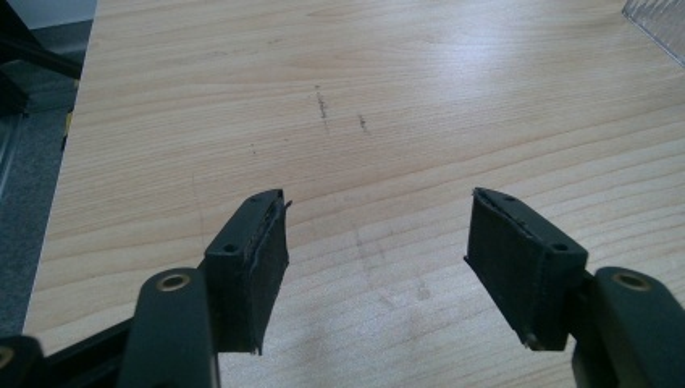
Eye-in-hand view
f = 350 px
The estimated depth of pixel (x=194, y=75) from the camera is 232 mm.
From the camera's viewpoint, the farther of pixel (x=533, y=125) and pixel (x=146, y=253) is pixel (x=533, y=125).
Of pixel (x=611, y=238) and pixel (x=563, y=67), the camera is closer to pixel (x=611, y=238).
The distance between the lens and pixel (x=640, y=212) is 168 mm.
